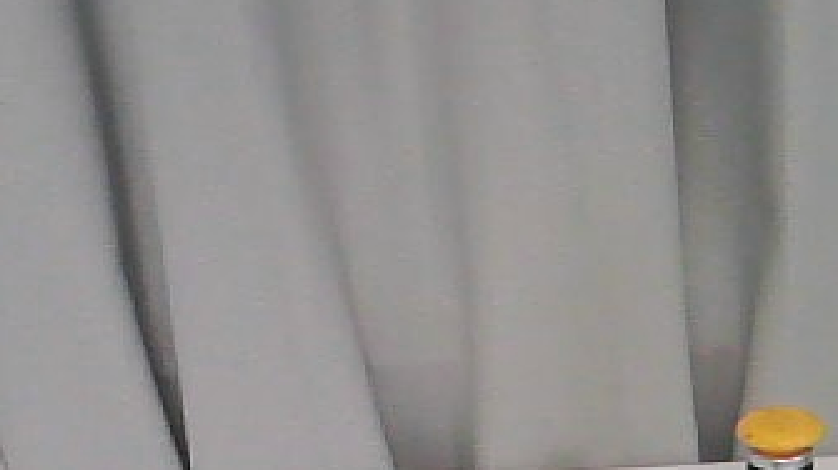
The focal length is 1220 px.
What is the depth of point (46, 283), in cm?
64.3
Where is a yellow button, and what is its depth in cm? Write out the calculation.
Pixel: (784, 431)
Endpoints: (739, 437), (824, 427)
Apparent size = sqrt((824 - 739)**2 + (437 - 427)**2) = 86 px
Actual size ~ 3.7 cm
Distance = focal length * actual size / apparent size = 1220 * 3.7 / 86 = 52.5 cm
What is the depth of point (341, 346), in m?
0.66
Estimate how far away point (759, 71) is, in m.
0.59
